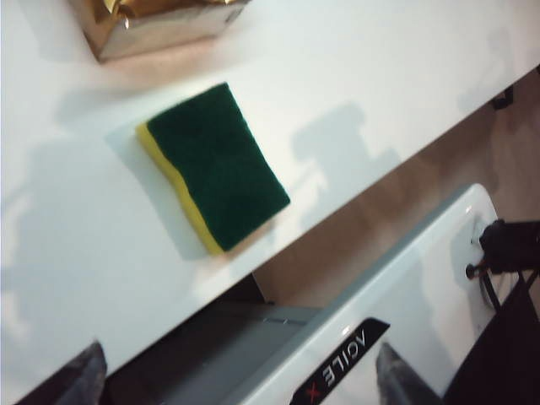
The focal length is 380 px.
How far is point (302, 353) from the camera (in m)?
0.333
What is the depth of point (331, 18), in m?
0.379
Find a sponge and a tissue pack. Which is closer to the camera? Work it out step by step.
Sponge: pixel (214, 164), depth ~ 26.7 cm
Tissue pack: pixel (156, 25), depth ~ 23.7 cm
Compare the depths: 23.7 < 26.7
Closer to the camera: tissue pack
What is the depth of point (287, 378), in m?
0.321
